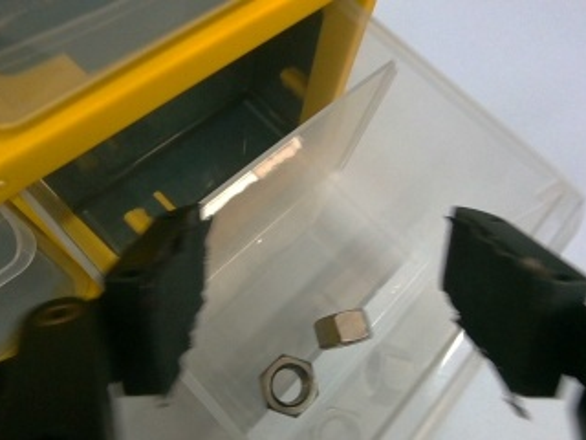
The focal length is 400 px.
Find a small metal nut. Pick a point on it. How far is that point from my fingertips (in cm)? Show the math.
Where the fingertips would meet: pixel (323, 246), depth ≈ 11.4 cm
Small metal nut: pixel (290, 407), depth ≈ 14.3 cm
Ahead = object depth - fingertip depth = 14.3 - 11.4 = 2.9 cm
Right of the fingertips ≈ -0.9 cm
Down from the fingertips ≈ 6.0 cm
Distance = √(ahead² + right² + down²) = √(2.9² + (-0.9)² + 6.0²) = 6.7 cm
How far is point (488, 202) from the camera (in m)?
0.146
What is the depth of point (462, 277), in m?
0.092
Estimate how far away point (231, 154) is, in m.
0.208
